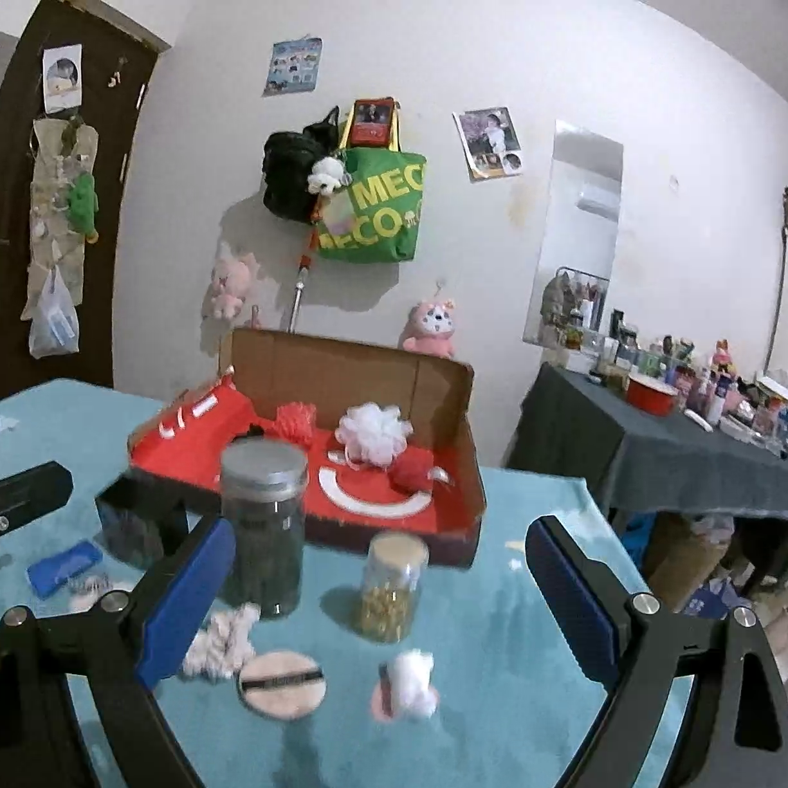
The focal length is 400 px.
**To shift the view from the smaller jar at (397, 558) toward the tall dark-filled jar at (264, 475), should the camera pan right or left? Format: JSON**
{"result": "left"}

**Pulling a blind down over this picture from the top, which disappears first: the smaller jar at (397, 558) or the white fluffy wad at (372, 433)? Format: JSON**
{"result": "the white fluffy wad"}

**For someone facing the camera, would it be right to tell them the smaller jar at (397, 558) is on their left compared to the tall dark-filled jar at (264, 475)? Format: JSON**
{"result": "yes"}

